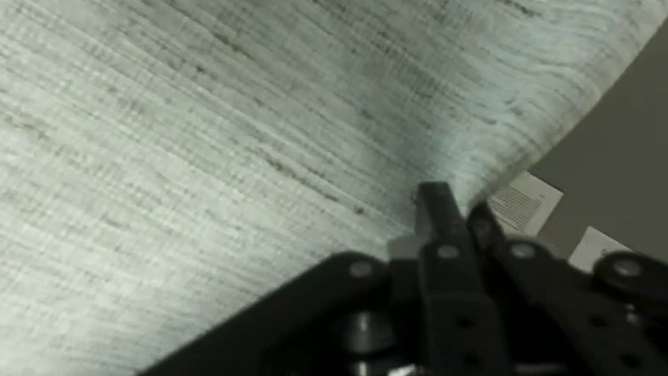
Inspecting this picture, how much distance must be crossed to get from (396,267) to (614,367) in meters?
0.05

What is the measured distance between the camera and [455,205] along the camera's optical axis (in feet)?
0.49

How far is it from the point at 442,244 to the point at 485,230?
0.045 ft

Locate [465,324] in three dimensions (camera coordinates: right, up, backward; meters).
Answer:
(0.020, -0.021, -0.099)

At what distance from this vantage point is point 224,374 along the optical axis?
0.311ft

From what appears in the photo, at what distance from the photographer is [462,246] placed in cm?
13.1

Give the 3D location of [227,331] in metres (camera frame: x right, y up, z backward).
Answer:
(-0.017, -0.023, -0.104)

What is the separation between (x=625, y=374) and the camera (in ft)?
0.29

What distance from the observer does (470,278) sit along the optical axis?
0.12 metres

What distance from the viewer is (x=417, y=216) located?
0.555ft

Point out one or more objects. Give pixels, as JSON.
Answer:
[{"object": "tall light-grey woven-fabric curtain", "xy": [165, 73]}]

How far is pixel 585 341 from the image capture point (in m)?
0.10

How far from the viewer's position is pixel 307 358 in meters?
0.11
